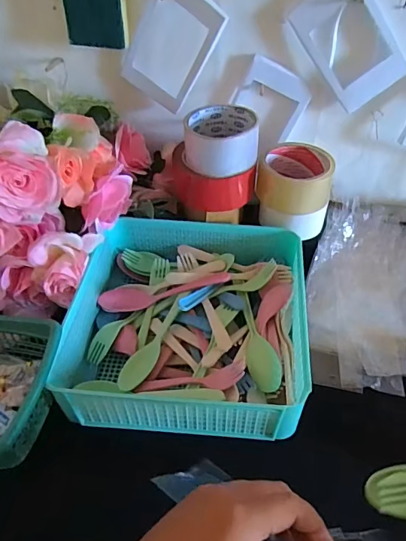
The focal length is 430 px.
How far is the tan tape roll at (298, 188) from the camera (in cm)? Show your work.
Endpoints: (257, 178), (332, 178)
Actual size ≈ 9.7 cm
Apparent size = 332 - 257 = 75 px
Depth = focal length · actual size / apparent size = 430 · 9.7 / 75 = 55.6 cm
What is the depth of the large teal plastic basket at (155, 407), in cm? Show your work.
Endpoints: (45, 383), (312, 383)
Actual size ≈ 30.9 cm
Apparent size = 312 - 45 = 267 px
Depth = focal length · actual size / apparent size = 430 · 30.9 / 267 = 49.8 cm
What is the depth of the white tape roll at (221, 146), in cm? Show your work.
Endpoints: (183, 141), (258, 141)
Actual size ≈ 9.2 cm
Apparent size = 258 - 183 = 75 px
Depth = focal length · actual size / apparent size = 430 · 9.2 / 75 = 52.7 cm
